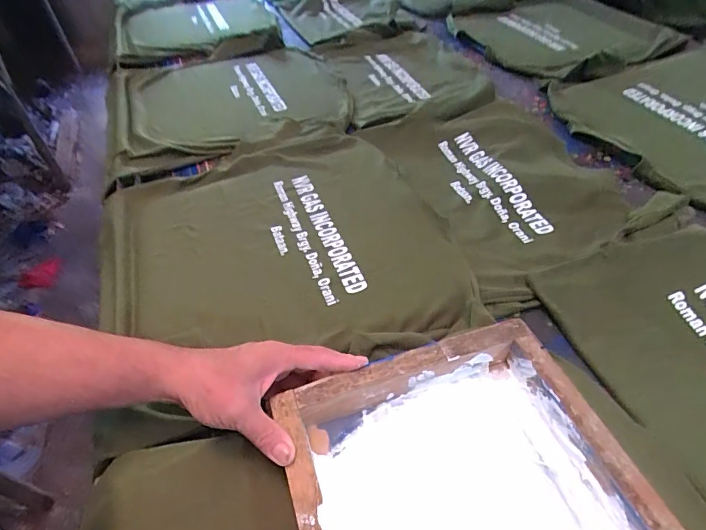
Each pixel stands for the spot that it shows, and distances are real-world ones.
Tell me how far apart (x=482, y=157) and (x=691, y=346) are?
0.412 meters

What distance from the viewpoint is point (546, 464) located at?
0.402 m

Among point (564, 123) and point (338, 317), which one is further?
point (564, 123)

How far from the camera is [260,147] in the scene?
30.72 inches

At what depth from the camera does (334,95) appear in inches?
36.18

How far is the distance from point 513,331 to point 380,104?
591mm

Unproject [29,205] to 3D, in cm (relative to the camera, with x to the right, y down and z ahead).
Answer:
(-168.1, -31.1, 224.6)

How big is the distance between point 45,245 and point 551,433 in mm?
2414

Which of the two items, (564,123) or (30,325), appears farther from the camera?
(564,123)

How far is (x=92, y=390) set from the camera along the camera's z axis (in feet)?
1.200

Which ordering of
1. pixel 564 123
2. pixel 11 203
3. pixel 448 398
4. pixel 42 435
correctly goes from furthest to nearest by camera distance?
pixel 11 203
pixel 564 123
pixel 42 435
pixel 448 398

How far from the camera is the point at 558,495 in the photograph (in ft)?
1.260

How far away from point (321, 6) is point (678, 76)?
1083mm

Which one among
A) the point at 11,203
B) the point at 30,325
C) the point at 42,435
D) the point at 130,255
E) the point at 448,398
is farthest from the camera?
the point at 11,203

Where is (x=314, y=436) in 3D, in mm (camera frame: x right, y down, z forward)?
(-38, 170, 428)

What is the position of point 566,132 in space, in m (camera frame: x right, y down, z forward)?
(0.393, -0.244, 0.795)

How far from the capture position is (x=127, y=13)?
55.07 inches

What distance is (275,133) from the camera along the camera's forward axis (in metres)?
0.808

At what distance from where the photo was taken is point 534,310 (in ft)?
1.779

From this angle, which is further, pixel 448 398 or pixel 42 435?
pixel 42 435

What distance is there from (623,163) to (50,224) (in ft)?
8.032

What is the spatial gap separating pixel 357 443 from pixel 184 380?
175mm

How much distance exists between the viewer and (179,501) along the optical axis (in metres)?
0.384
